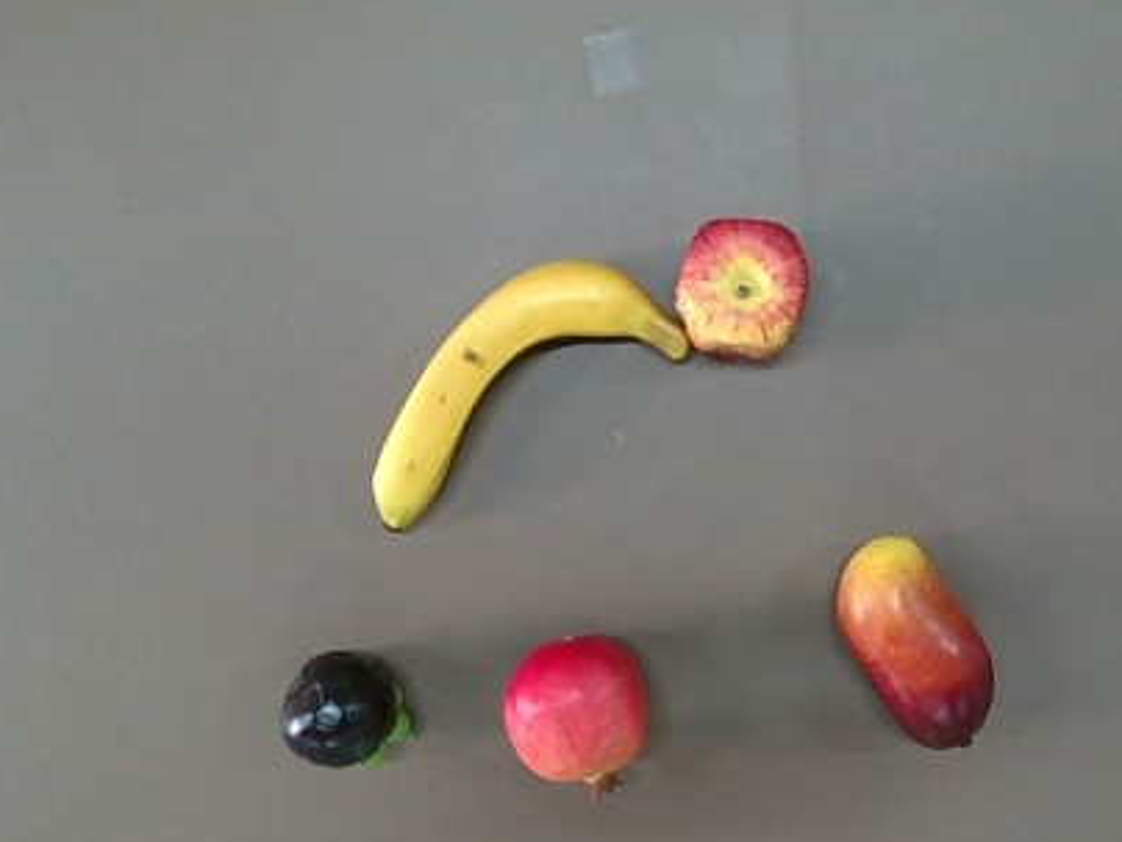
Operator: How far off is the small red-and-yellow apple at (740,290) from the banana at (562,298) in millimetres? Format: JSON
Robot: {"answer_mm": 92}
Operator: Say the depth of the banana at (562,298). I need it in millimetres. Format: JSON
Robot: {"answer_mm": 537}
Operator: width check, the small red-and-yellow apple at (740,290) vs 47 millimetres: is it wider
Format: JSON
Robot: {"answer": true}
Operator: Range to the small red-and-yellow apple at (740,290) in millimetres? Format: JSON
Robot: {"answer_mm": 511}
